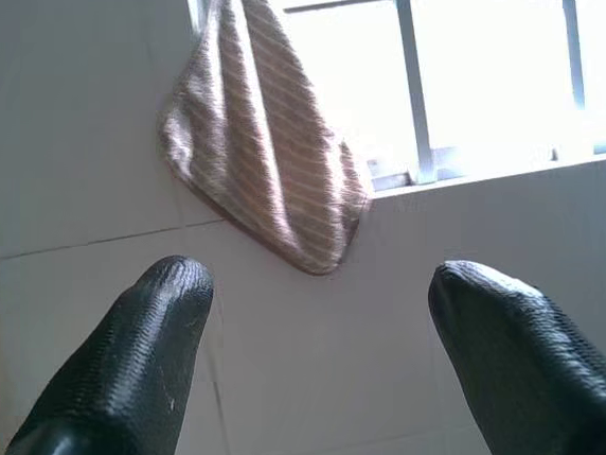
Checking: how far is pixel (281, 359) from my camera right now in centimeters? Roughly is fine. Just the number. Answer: 42
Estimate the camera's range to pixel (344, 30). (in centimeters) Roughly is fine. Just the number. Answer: 47
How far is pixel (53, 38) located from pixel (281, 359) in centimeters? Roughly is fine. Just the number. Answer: 36
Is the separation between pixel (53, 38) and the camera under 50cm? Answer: Yes.
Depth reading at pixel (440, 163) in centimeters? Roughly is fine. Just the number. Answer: 50
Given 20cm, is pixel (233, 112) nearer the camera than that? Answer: No.
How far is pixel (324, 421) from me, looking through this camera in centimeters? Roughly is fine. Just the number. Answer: 43
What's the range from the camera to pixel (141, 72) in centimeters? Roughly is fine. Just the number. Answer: 38
